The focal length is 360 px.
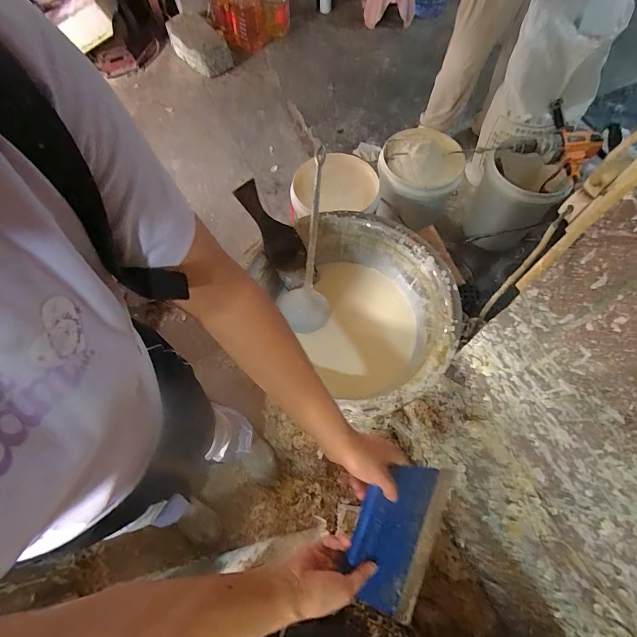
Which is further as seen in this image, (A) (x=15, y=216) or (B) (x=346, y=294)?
(B) (x=346, y=294)

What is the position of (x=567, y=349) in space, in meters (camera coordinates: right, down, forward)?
(0.271, 0.034, 0.390)

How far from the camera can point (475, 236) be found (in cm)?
146.7

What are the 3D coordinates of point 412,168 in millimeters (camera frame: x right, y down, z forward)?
(335, -535, 1280)

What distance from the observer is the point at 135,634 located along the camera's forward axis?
0.276m

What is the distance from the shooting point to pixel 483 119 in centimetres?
166.0

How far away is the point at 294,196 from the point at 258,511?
39.74 inches

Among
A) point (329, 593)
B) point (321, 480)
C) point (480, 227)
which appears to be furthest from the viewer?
point (480, 227)

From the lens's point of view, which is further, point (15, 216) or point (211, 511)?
point (211, 511)

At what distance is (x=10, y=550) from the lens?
0.210m

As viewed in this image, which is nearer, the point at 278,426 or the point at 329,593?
the point at 329,593

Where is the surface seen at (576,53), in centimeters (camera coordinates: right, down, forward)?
(89.6, -92.2, 124.6)

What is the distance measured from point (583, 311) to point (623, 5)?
4.297 ft

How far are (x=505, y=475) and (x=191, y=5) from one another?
243.7cm

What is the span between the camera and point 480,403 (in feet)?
1.995

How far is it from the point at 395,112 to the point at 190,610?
1993 millimetres

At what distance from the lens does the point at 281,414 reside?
1.230 meters

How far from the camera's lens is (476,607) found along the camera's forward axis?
35.92 inches

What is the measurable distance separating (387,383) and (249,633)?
49.1cm

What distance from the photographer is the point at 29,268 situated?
0.190 metres

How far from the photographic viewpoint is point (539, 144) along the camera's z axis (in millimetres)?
1276

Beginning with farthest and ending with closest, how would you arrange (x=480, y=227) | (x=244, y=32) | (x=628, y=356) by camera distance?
(x=244, y=32) > (x=480, y=227) > (x=628, y=356)

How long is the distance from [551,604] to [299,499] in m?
0.663
